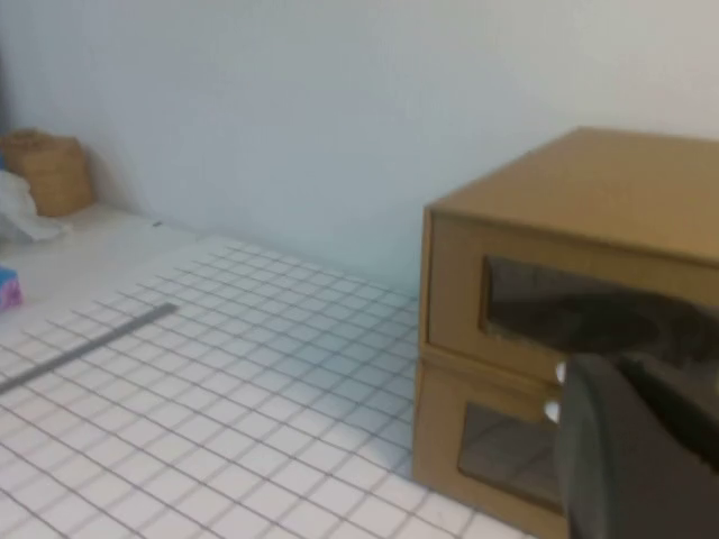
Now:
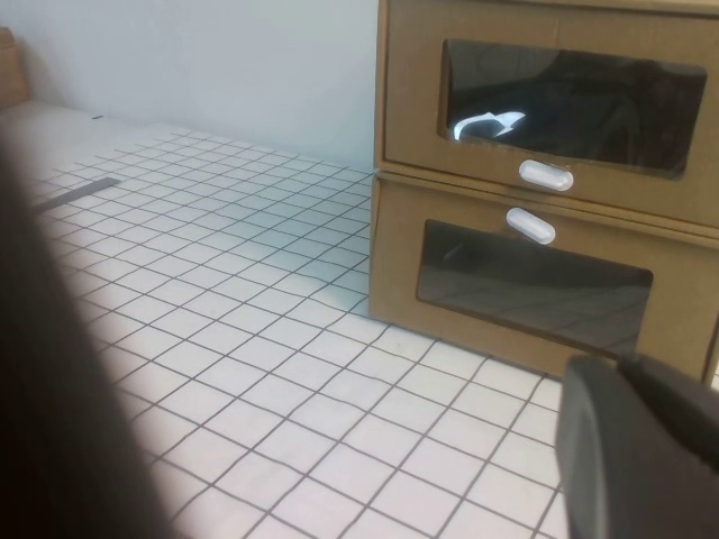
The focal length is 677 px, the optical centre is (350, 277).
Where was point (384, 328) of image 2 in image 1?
[426, 493]
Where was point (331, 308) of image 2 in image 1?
[376, 466]
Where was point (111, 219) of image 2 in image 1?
[170, 353]
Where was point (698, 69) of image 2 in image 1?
out of view
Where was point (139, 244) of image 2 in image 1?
[196, 384]
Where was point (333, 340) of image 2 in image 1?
[377, 507]
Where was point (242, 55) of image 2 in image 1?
[294, 181]
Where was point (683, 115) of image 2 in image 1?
[711, 350]
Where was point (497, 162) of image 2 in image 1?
[535, 360]
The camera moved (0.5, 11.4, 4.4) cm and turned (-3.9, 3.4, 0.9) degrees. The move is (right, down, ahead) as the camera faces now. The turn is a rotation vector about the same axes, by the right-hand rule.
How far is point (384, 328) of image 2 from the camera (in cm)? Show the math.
Same point in image 1: (426, 493)
Lens distortion: small
Corrected for the turn = (426, 493) rotated by (3.9, -3.4, -0.9) degrees = (387, 441)
Disparity in y = 441 − 328 = 113 px
Pixels from centre = 441 − 277 = 164 px
Depth = (focal length × move down − pixels from centre × move ahead) / disparity = (677 × 11.4 − 164 × 4.4) / 113 = (7717.8 − 721.6) / 113 = 6996.2 / 113 = 61.9 cm
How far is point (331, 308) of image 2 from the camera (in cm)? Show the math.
Same point in image 1: (376, 466)
Lens distortion: small
Corrected for the turn = (376, 466) rotated by (3.9, -3.4, -0.9) degrees = (338, 417)
Disparity in y = 417 − 308 = 109 px
Pixels from centre = 417 − 277 = 140 px
Depth = (focal length × move down − pixels from centre × move ahead) / disparity = (677 × 11.4 − 140 × 4.4) / 109 = (7717.8 − 616) / 109 = 7101.8 / 109 = 65.2 cm
